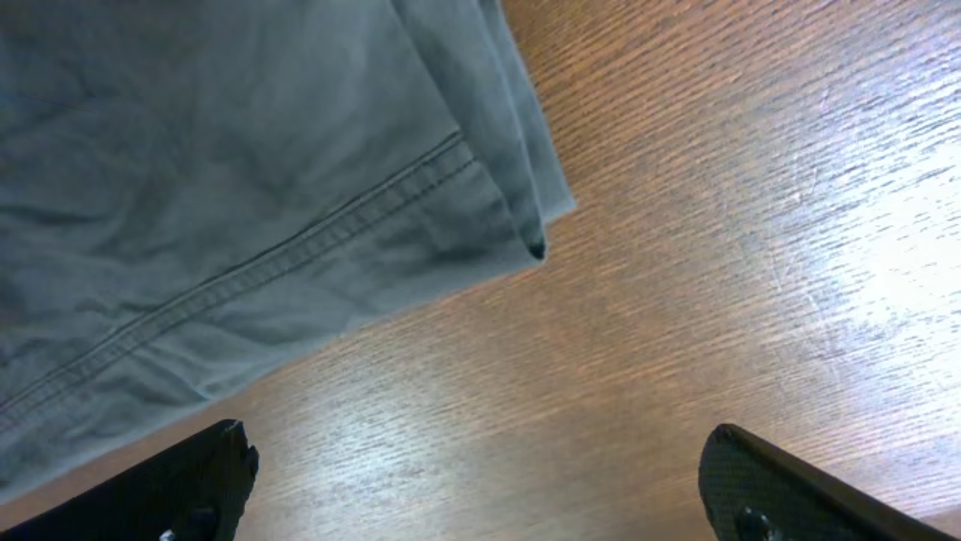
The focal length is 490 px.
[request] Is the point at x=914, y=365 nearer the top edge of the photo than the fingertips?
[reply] Yes
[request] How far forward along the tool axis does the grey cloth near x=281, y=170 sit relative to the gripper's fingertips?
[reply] Around 3.4 in
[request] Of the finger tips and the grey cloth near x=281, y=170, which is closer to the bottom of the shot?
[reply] The finger tips
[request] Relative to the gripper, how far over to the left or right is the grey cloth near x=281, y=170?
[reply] Left 2.5 in
